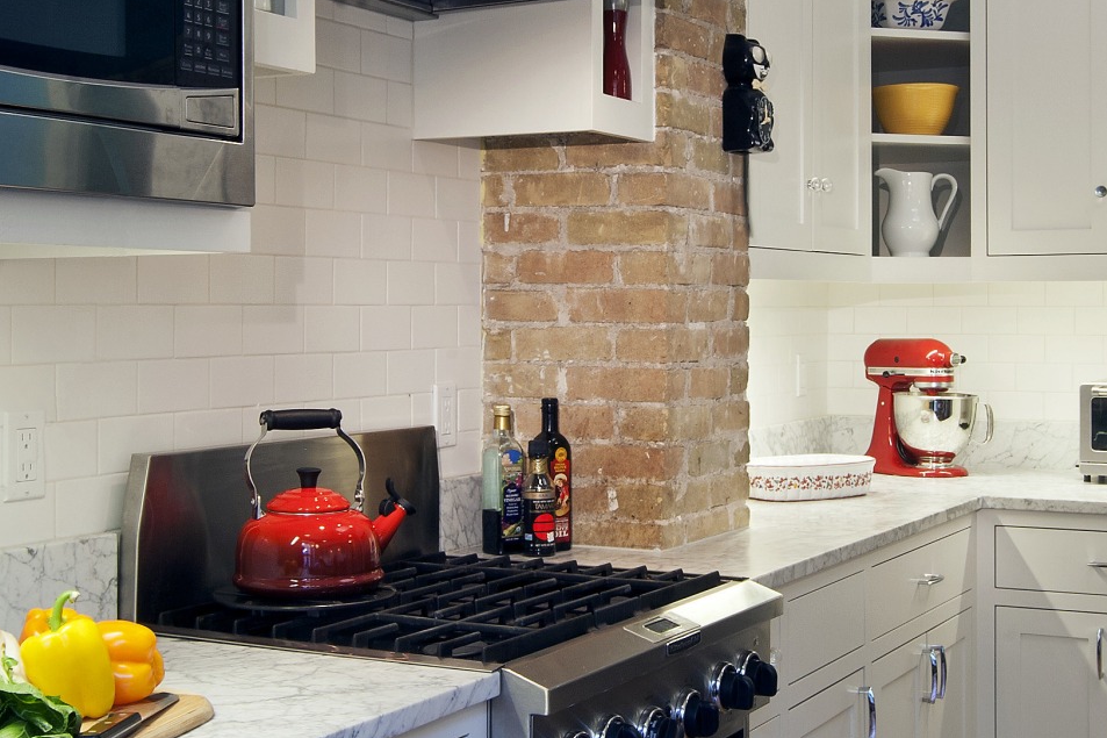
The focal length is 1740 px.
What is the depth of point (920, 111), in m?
4.43
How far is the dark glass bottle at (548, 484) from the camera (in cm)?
311.7
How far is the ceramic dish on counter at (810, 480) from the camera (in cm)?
402.0
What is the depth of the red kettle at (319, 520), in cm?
242.8
